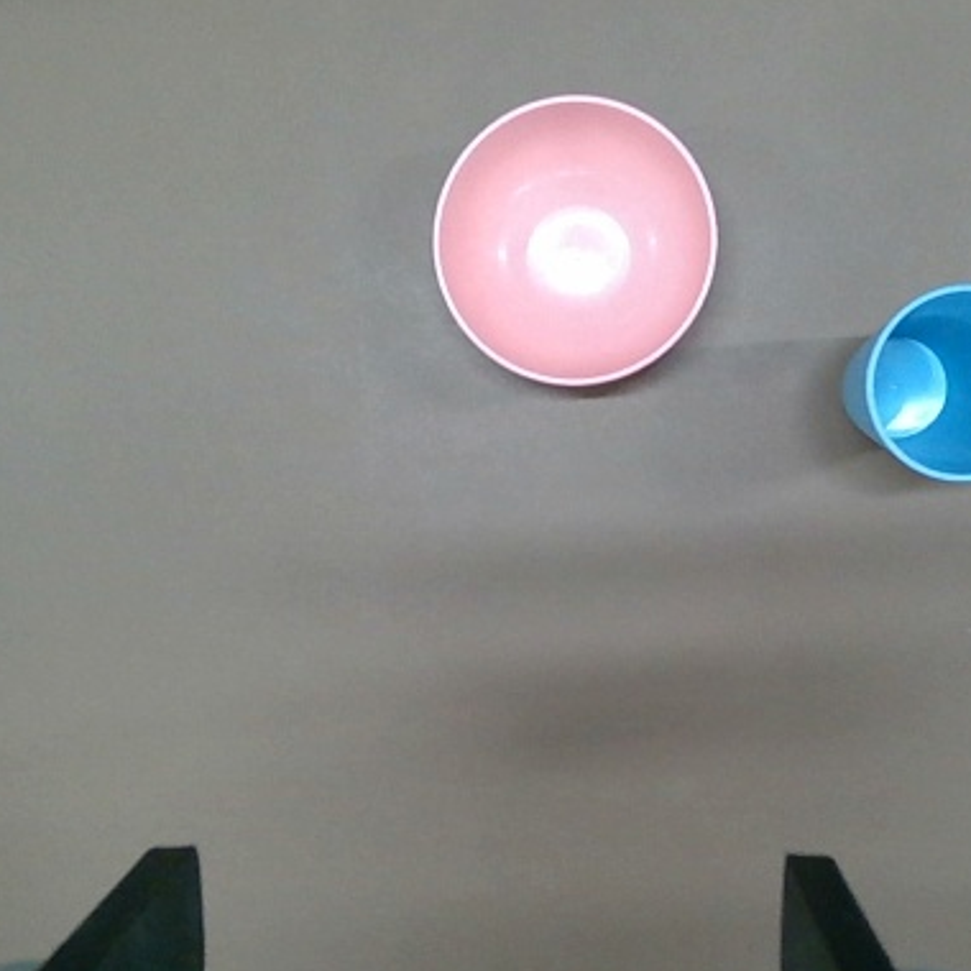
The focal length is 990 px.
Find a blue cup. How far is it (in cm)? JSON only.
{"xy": [969, 387], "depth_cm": 49.5}
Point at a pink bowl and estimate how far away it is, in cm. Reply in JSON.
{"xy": [576, 241], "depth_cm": 51.2}
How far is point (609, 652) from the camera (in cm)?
54.6
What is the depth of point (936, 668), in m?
0.54
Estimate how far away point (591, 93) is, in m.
0.52
